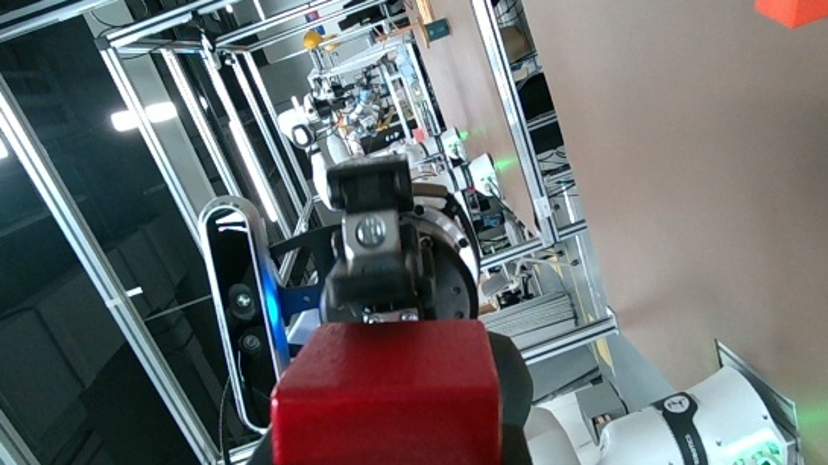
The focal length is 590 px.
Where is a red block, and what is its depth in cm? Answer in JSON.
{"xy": [383, 409], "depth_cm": 12.2}
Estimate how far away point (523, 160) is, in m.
2.067
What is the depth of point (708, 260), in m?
0.905
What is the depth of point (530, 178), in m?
2.082
